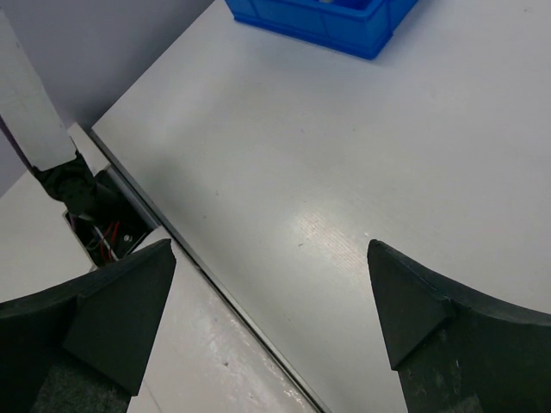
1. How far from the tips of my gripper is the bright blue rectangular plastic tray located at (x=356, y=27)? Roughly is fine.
Around 17 inches.
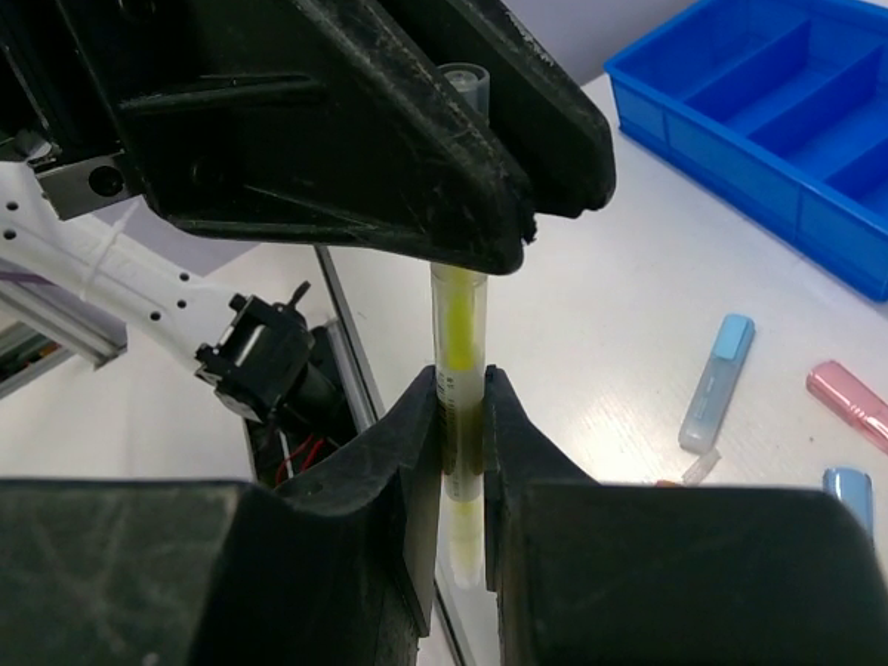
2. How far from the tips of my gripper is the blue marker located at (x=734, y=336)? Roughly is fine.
Around 14 inches.
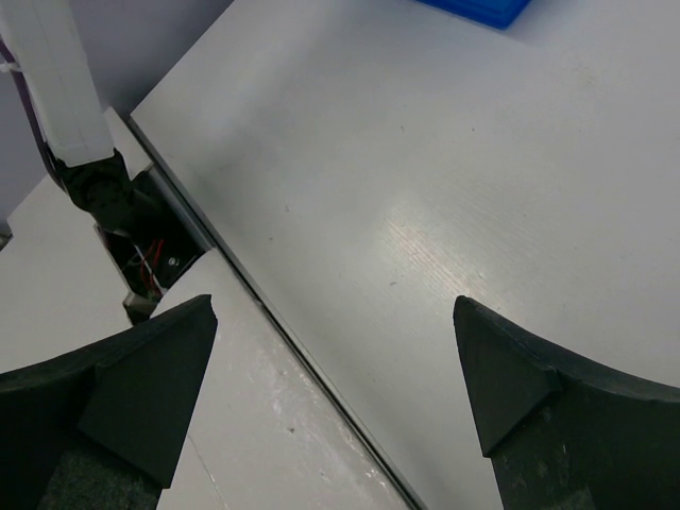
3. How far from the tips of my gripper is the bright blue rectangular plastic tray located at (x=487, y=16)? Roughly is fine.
Around 17 inches.
